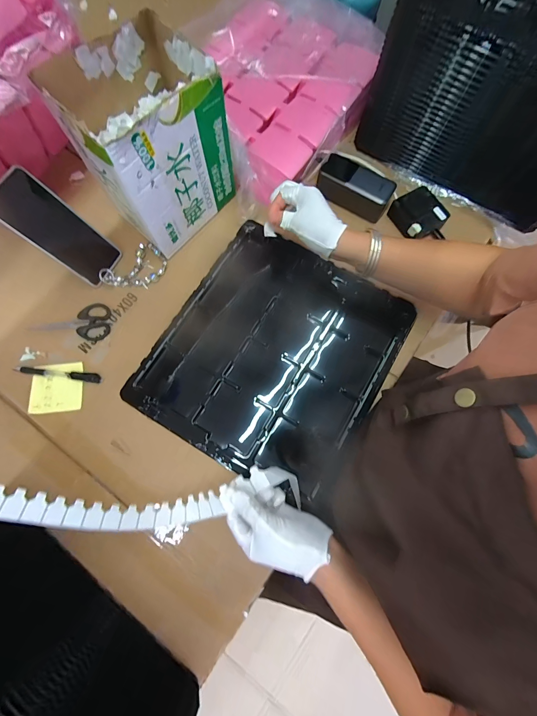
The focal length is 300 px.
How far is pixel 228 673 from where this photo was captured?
3.747 feet

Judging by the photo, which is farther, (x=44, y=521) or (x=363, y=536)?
(x=44, y=521)

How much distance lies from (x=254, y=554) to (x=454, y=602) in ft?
0.634

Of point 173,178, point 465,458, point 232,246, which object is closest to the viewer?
point 465,458

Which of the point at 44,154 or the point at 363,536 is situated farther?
the point at 44,154

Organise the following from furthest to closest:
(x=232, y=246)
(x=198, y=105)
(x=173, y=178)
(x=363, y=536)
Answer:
(x=232, y=246)
(x=173, y=178)
(x=198, y=105)
(x=363, y=536)

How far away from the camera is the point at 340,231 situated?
0.414 metres

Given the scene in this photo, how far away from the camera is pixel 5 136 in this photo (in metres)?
0.490

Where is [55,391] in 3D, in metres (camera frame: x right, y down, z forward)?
(-0.329, 0.052, 0.468)

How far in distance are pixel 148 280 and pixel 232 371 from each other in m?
0.211

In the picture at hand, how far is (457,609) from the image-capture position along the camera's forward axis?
209 mm

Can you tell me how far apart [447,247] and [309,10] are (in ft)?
1.846

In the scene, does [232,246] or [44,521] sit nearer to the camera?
[44,521]

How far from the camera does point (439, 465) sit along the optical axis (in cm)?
26.6

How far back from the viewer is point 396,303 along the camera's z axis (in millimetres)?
500

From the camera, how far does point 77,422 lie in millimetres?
458

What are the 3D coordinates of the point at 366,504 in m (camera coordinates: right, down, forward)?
(0.104, 0.156, 0.314)

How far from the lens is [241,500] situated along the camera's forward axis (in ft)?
1.094

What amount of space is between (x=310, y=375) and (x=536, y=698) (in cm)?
36.1

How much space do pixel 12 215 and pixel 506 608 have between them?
0.655 meters

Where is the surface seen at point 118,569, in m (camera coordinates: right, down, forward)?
(-0.207, 0.293, 0.411)

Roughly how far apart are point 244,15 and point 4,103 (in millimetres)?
451

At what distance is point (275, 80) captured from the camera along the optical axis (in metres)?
0.543
